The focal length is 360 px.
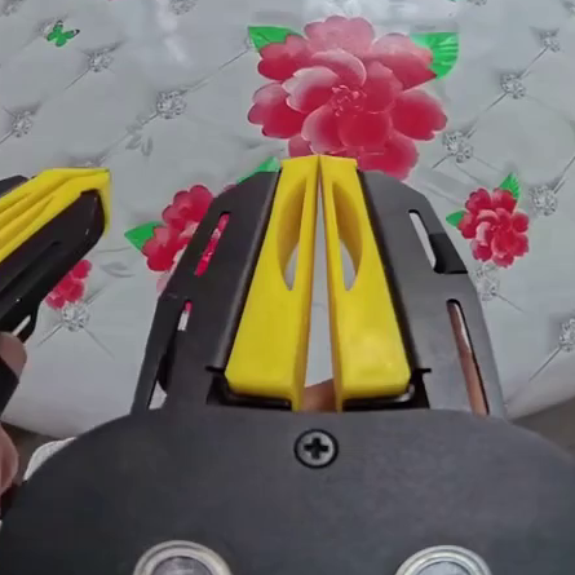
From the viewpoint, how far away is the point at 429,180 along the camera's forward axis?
11.87 inches

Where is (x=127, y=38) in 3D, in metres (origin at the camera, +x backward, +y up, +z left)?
(-0.307, 0.256, 0.183)

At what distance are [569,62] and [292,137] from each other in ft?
1.198

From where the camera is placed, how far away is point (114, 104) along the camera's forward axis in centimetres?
30.6

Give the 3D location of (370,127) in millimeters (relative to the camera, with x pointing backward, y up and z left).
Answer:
(-303, 143, -77)

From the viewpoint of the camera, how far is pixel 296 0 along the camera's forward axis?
30.5 centimetres

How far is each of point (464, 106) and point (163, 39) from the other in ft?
1.075

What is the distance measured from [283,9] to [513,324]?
39.6cm

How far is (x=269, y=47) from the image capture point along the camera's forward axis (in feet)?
1.002

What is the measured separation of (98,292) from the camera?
0.309 m

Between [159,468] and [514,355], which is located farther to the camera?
[514,355]

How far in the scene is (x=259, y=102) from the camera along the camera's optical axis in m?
0.305

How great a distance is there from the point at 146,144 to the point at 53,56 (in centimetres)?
18.2

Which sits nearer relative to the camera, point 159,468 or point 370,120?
point 159,468

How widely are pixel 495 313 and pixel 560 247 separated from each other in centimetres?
10.0

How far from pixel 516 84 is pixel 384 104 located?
163 millimetres

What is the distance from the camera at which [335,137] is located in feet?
0.995

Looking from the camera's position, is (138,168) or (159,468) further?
(138,168)

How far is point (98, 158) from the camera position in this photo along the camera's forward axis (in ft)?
1.006

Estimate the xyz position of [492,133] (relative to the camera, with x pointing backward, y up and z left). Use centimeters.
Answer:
(-30.0, 14.0, -20.6)

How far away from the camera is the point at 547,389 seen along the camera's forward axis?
303 millimetres
